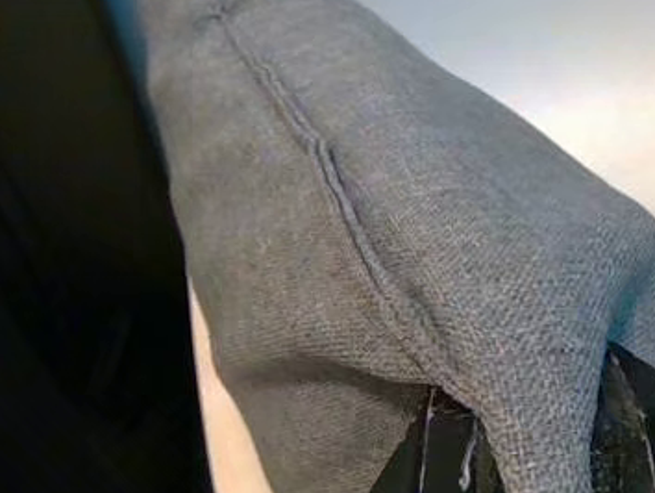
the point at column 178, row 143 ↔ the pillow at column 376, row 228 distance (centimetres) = 12.2
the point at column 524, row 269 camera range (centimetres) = 9.6
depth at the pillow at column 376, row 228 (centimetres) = 12.1
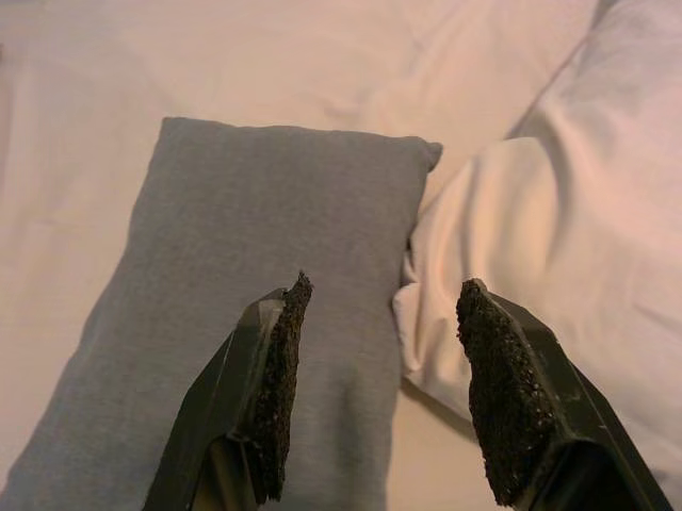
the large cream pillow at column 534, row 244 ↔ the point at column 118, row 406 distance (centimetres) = 26.8
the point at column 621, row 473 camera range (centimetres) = 6.2
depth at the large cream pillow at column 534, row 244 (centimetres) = 27.6
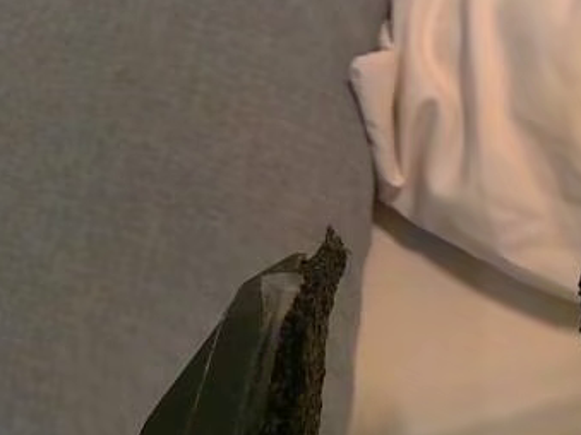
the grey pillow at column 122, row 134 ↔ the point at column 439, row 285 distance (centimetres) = 17.1
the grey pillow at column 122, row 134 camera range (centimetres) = 27.5
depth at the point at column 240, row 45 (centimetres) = 29.1
